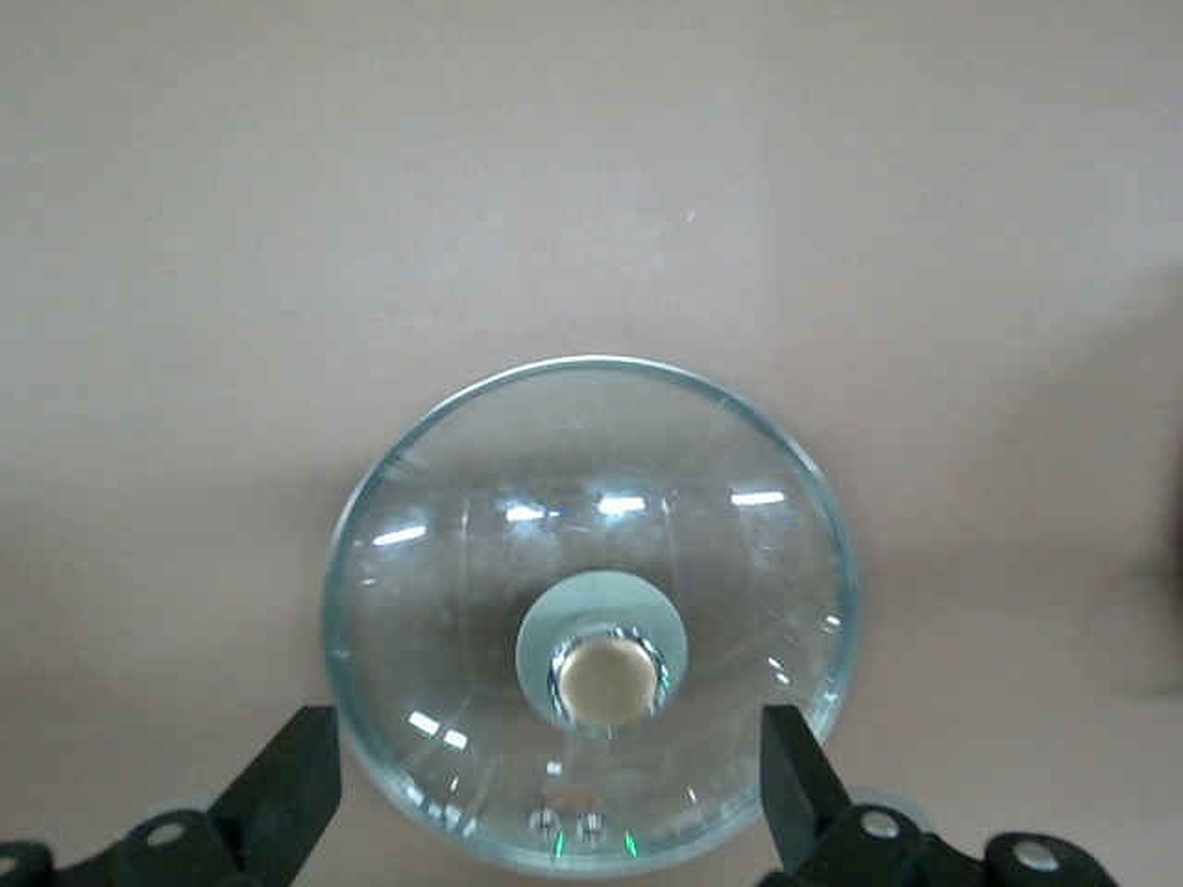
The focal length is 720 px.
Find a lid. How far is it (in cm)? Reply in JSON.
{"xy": [592, 481], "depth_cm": 31.5}
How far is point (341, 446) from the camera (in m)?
0.304
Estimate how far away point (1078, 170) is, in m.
0.318
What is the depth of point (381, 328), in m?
0.300
